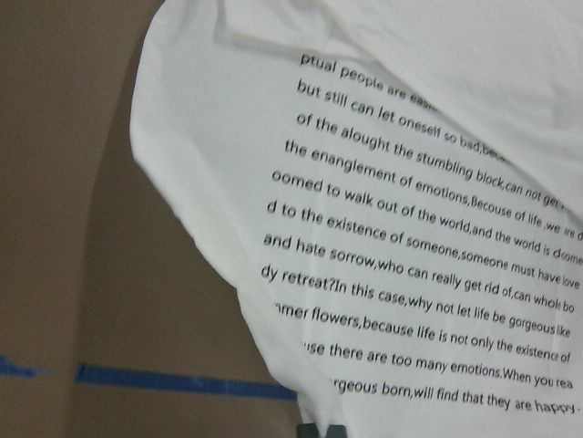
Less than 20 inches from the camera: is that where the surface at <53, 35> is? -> yes
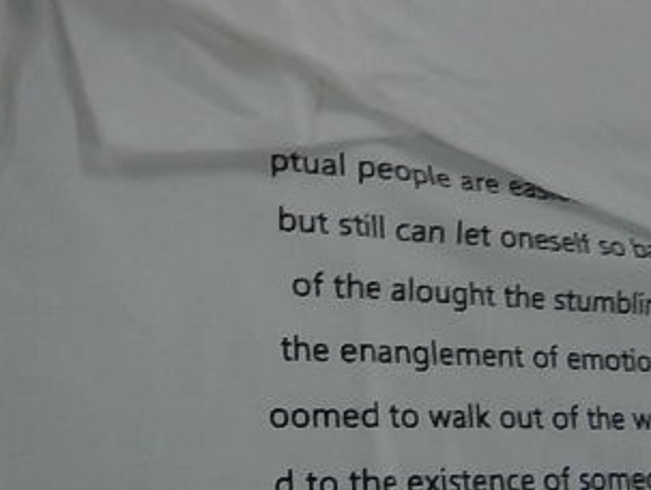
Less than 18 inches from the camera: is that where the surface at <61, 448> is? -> yes
